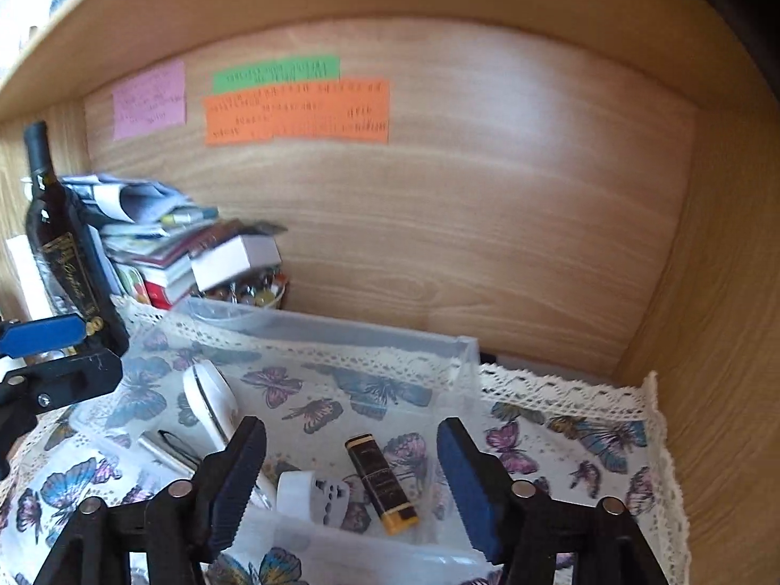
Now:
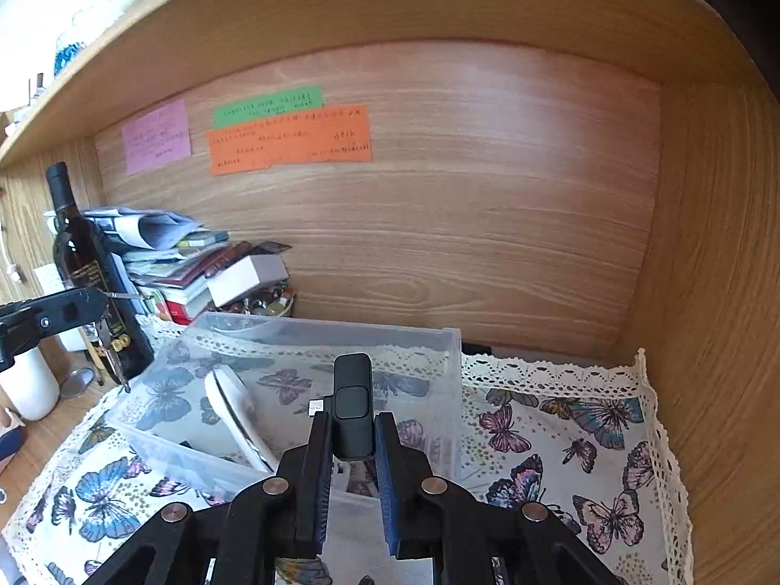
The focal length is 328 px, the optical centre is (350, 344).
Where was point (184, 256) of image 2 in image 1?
[168, 232]
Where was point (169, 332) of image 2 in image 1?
[146, 316]
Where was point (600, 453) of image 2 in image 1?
[604, 477]
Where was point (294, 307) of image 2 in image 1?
[285, 297]
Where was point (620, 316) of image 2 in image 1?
[628, 333]
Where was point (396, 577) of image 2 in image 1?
out of view
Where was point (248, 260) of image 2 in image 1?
[239, 241]
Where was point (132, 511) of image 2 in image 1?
hidden
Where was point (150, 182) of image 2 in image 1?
[137, 150]
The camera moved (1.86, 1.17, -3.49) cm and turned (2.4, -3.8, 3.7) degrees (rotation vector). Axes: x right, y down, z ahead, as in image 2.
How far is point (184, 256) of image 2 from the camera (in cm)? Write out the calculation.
Same point in image 1: (168, 232)
Lens distortion: too large to triangulate
Depth ≈ 32.7 cm
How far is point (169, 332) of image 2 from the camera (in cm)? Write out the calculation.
Same point in image 1: (146, 316)
Lens distortion: too large to triangulate
Depth ≈ 37.3 cm
